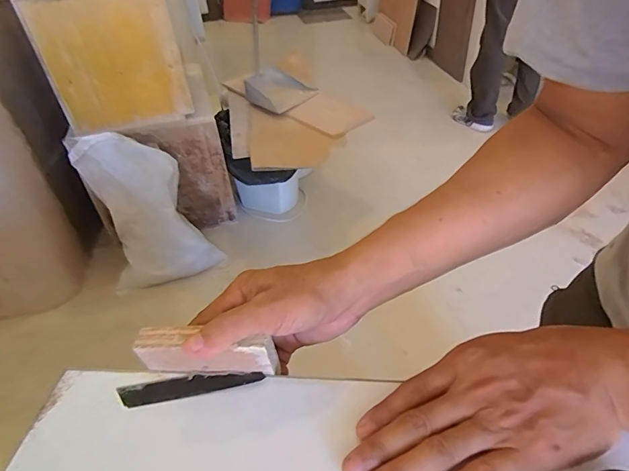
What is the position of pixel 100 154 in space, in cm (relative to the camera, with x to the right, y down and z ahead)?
(-61.0, -23.1, 118.7)

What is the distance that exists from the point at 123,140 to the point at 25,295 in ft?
2.139

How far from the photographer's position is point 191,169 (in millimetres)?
1515

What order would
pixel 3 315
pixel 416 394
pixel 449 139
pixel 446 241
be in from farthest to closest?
pixel 449 139, pixel 3 315, pixel 446 241, pixel 416 394

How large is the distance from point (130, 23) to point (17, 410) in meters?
1.172

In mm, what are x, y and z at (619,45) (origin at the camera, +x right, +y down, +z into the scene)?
(184, -114, 251)

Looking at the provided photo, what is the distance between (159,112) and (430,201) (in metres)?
1.309

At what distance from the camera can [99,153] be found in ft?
3.882

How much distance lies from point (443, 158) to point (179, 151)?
153.1 centimetres

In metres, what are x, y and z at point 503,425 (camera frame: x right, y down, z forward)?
(0.106, 0.107, 0.234)

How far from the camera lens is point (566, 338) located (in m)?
0.252

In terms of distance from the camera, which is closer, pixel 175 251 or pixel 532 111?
pixel 532 111

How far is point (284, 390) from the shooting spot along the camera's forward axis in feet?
0.925

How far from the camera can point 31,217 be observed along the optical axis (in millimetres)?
1309

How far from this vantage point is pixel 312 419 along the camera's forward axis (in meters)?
0.268

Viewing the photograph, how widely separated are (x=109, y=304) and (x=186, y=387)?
51.18 inches

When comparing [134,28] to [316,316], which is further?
[134,28]

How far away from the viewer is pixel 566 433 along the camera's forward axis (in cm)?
22.8

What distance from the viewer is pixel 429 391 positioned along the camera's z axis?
25.7cm

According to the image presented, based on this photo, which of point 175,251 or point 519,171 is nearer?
point 519,171

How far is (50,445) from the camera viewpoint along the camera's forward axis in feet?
0.862

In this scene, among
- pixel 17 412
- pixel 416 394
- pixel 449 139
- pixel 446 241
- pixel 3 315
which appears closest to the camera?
pixel 416 394

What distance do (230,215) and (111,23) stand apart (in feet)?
2.546
